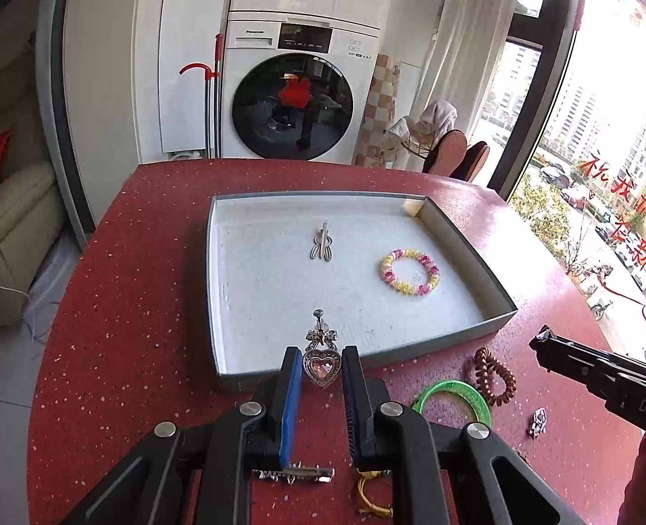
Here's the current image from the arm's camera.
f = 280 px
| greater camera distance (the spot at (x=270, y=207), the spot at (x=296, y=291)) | the spot at (x=270, y=207) |
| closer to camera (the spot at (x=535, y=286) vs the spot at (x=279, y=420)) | the spot at (x=279, y=420) |
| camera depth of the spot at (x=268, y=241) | 30.3 cm |
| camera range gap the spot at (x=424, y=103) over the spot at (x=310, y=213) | 75.0 cm |
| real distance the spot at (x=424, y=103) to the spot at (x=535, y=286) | 108.8 cm |
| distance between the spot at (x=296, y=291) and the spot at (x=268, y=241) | 7.5 cm |
